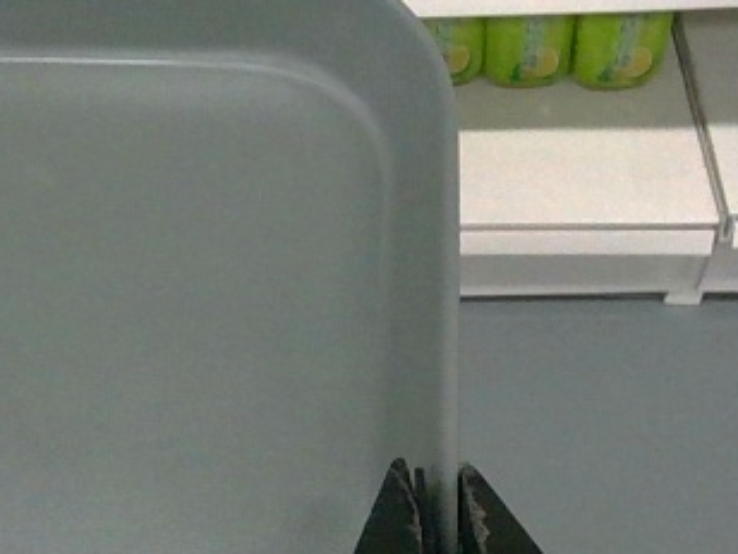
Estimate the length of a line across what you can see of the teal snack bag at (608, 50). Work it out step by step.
True size ≈ 9.7 cm
Endpoints: (576, 50), (664, 50)
Apparent size = 664 − 576 = 88 px
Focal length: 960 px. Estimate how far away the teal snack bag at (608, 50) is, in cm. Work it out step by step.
Distance = focal length × true size ÷ apparent size = 960 × 9.7 ÷ 88 = 105.8 cm
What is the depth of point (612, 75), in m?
1.079
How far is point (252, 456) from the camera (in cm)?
11.3
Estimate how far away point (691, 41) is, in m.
1.143
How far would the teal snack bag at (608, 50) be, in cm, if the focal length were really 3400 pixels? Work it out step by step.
Distance = focal length × true size ÷ apparent size = 3400 × 9.7 ÷ 88 = 374.8 cm
